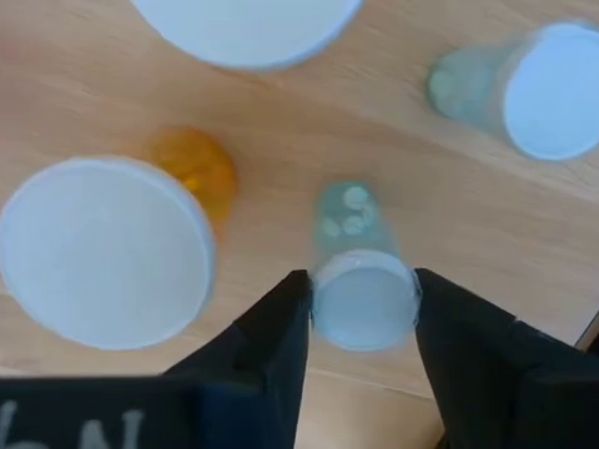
Query: If you measured straight from the orange bottle at (x=109, y=250) to the small pale green bottle at (x=355, y=293) with a ruler, what would you get (millimetres)? Return JSON.
Result: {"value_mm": 55}
Query: 100 mm — is the orange bottle at (x=109, y=250) closer than that to the camera? Return JSON.
Result: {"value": true}
Query: What is the true 3D distance from the spot at (x=149, y=97) to the spot at (x=419, y=278) (millimetres)? Return JSON.
Result: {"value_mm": 105}
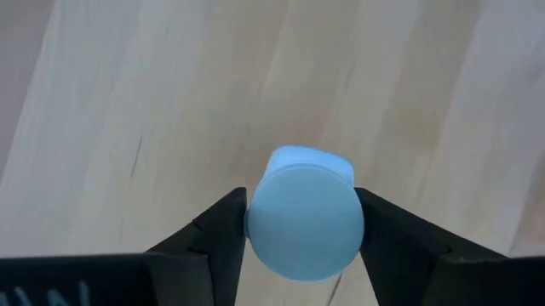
Query: If you measured straight from the spot at (x=512, y=208) to the spot at (x=284, y=42) with a ruler, what would you get (millimetres)? Return JSON.
Result: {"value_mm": 230}
Query: 39 mm — is the white medicine bottle at (x=304, y=223) closer than that to the camera? Return JSON.
Result: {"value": false}
Query: What is the true 3D distance from the spot at (x=375, y=282) to the white medicine bottle at (x=304, y=223) (millimetres)? Return JSON.
Result: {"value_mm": 29}
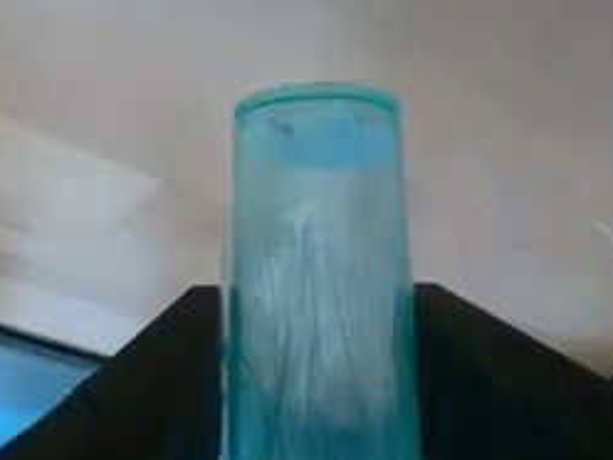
Query: If you measured straight from the pale green medicine bottle at (x=315, y=325) to the spot at (x=302, y=228) with a ruler, what would you get (millimetres)? Return JSON.
Result: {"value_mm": 12}
Query: 200 mm — is the pale green medicine bottle at (x=315, y=325) closer than that to the camera? Return JSON.
Result: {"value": true}
Query: What is the true 3D distance from the spot at (x=179, y=243) to the spot at (x=332, y=171) (millimetres)? Return JSON.
Result: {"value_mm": 176}
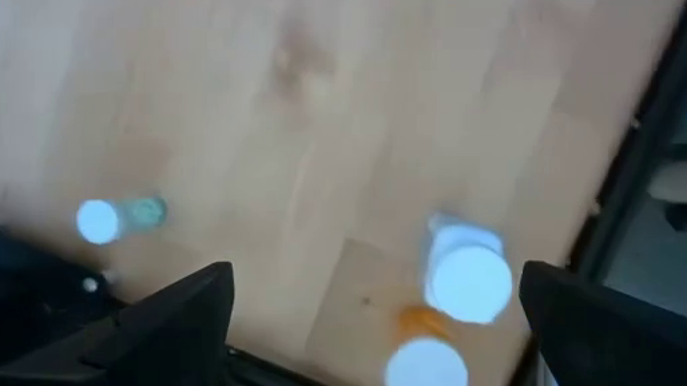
Query: If you measured straight from the white bottle at (x=471, y=281) to the orange bottle at (x=424, y=374) with a ruler, what would you get (millimetres)? Return JSON.
Result: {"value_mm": 64}
Query: 310 mm — is the white bottle at (x=471, y=281) closer than that to the camera? Return JSON.
Result: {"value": true}
Query: What is the true 3D distance from the pale green bottle at (x=107, y=218) to the spot at (x=124, y=58) (millimetres)? Return JSON.
Result: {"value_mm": 127}
